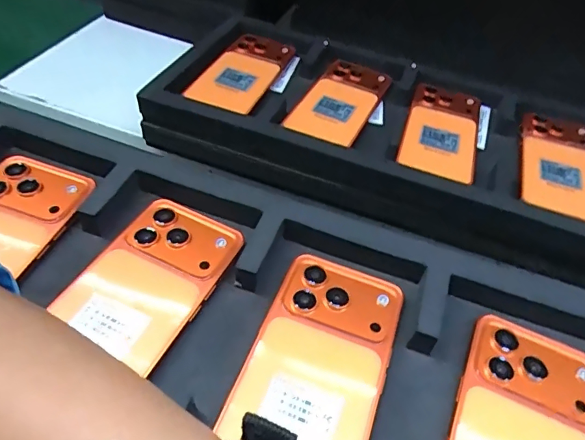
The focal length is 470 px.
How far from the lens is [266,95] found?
1.640 feet

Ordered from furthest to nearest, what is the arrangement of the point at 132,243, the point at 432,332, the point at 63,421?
the point at 132,243 → the point at 432,332 → the point at 63,421

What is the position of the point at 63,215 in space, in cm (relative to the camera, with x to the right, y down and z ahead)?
(-15.8, -0.3, 32.4)

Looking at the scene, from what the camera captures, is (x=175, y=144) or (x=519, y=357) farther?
(x=175, y=144)

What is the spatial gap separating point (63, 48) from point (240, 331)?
556 mm

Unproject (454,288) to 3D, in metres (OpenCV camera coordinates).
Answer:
(0.103, 0.044, 0.300)

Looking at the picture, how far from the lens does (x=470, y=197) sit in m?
0.42

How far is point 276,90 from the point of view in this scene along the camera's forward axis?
0.53 m

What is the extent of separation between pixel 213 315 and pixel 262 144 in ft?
0.70

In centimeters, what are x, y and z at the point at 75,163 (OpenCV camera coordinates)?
(-16.7, -4.3, 36.1)

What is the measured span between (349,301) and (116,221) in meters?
0.17

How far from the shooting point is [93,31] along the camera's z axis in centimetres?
69.8

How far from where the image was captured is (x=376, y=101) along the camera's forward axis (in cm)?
52.1

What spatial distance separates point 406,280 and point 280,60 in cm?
34.6

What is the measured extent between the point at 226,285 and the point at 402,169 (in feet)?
0.69

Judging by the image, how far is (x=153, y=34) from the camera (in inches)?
28.26

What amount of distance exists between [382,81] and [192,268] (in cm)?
35.6

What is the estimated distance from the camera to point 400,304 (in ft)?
0.99

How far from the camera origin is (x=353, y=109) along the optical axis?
0.50 m

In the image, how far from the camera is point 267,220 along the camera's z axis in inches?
12.36

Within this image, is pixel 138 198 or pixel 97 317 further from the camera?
pixel 138 198

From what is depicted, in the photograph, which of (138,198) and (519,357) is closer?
(519,357)

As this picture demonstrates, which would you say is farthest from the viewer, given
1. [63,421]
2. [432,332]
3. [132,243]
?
[132,243]
